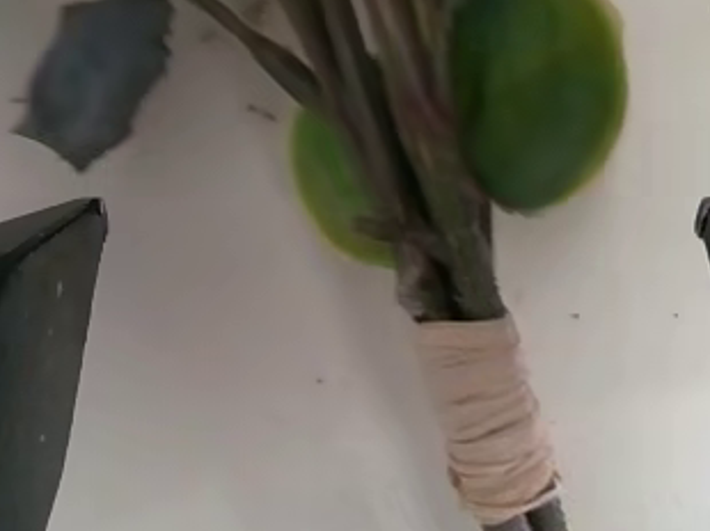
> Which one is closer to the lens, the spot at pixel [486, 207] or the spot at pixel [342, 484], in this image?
the spot at pixel [486, 207]
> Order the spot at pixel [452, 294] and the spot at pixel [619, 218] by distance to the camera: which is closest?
the spot at pixel [452, 294]
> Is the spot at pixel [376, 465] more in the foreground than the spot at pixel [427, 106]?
no
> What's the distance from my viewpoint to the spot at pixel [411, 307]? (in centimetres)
approx. 11.4 cm
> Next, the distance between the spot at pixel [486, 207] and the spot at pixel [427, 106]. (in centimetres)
approx. 1.6 cm
